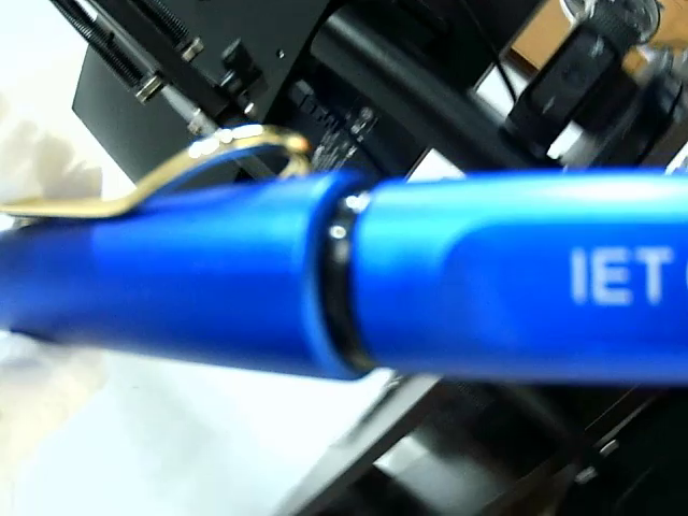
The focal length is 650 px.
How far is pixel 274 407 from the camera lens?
2.234ft

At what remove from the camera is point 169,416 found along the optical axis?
0.617m

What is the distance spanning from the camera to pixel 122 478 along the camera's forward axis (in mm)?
557

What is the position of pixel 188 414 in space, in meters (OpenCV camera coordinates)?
(-0.193, 0.148, 0.630)

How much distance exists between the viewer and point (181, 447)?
60.7 centimetres

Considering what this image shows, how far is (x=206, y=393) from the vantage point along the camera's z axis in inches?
25.65

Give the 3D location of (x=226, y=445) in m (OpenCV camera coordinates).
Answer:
(-0.154, 0.181, 0.632)

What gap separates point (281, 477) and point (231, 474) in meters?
0.055

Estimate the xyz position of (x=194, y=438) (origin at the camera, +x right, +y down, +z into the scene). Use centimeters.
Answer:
(-18.6, 17.1, 61.9)

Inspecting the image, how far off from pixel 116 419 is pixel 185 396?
0.084 metres

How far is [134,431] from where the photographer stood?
59.0 centimetres

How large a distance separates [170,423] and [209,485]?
0.249 feet

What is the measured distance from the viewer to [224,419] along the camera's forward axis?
2.121 feet

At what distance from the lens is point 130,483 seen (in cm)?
56.0

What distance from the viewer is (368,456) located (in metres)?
0.421
